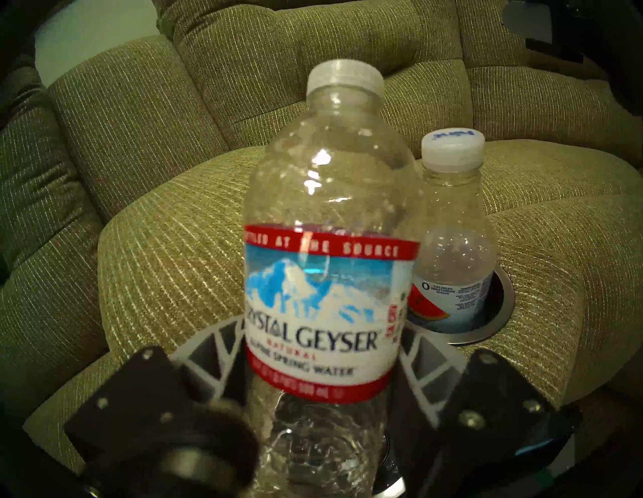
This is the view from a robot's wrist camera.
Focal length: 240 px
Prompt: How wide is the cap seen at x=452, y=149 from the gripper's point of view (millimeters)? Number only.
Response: 33

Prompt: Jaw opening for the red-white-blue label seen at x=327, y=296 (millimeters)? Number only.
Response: 54

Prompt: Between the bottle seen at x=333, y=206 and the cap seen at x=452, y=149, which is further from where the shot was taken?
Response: cap

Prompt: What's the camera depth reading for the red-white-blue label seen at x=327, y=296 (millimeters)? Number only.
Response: 69

